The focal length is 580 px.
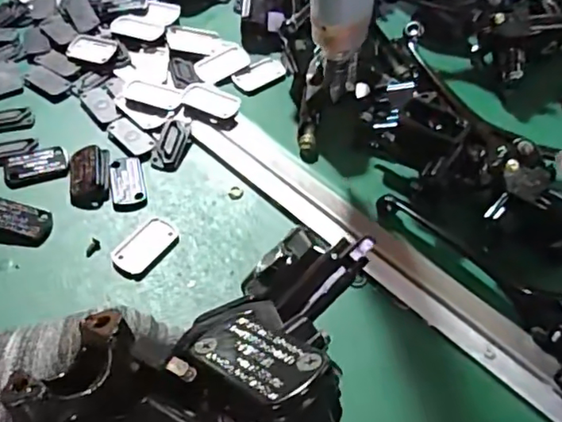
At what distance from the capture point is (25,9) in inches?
23.30

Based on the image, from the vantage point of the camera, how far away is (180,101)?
517 millimetres

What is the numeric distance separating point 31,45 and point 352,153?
1.095ft

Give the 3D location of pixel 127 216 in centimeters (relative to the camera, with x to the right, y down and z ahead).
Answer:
(-12.2, 0.4, 45.1)

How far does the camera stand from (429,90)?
0.47m

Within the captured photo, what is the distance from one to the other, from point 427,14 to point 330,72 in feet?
0.63

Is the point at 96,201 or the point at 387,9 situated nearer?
the point at 96,201

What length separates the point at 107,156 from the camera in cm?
48.2

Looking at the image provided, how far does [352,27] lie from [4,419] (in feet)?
1.02

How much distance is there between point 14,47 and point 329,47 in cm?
34.1

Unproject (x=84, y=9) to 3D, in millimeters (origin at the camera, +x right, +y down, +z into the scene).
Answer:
(-200, -205, 583)

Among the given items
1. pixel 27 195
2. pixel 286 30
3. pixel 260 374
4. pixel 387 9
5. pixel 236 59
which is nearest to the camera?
pixel 260 374

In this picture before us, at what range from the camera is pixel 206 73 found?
554 mm

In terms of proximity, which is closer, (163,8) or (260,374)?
(260,374)

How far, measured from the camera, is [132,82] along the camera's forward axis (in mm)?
532

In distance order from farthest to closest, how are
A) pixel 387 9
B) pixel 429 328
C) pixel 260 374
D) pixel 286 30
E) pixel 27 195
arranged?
1. pixel 387 9
2. pixel 286 30
3. pixel 27 195
4. pixel 429 328
5. pixel 260 374

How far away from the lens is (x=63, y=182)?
18.25 inches

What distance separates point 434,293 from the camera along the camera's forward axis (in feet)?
1.39

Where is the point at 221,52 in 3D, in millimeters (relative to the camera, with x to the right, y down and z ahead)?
(-59, -154, 568)

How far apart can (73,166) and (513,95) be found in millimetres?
403

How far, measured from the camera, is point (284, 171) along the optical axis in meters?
0.49

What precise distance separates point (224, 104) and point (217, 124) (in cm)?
2.0
